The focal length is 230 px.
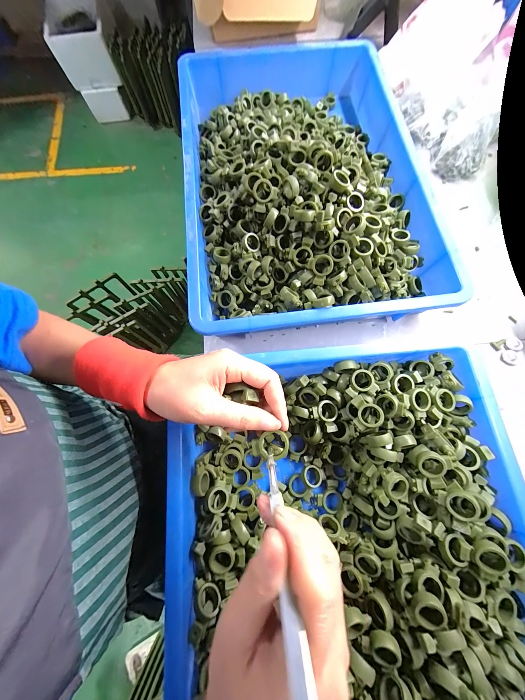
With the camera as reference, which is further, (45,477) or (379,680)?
(379,680)

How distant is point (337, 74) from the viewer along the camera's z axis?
46.8 centimetres

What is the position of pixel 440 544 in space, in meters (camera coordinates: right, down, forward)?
(0.183, 0.200, 0.238)

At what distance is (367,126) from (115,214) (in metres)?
1.480

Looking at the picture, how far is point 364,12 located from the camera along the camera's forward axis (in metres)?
0.490

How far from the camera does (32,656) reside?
0.135 m

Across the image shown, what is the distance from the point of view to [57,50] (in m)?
1.441

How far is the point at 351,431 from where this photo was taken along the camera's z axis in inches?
10.81

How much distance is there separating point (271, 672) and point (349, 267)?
0.345m

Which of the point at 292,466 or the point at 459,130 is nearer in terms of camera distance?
the point at 292,466

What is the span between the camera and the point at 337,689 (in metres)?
0.118

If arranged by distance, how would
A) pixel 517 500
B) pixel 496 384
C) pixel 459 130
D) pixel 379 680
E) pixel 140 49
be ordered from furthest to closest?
pixel 140 49 > pixel 459 130 > pixel 496 384 > pixel 517 500 > pixel 379 680

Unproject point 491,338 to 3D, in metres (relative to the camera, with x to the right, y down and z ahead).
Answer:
(0.364, -0.018, 0.367)

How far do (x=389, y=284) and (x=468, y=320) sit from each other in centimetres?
16.7

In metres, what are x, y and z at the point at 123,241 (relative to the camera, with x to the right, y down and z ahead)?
(-0.823, -0.638, 1.366)

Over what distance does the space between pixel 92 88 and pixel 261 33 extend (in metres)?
1.732

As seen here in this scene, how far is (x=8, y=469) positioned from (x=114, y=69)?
2.216 meters

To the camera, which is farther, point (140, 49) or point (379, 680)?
point (140, 49)

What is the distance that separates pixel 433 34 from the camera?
1.457 feet

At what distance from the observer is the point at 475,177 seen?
443mm

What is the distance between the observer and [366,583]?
24.8 cm

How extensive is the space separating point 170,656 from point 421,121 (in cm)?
83.4

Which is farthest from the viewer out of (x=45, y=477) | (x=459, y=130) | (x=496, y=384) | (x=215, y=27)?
(x=215, y=27)
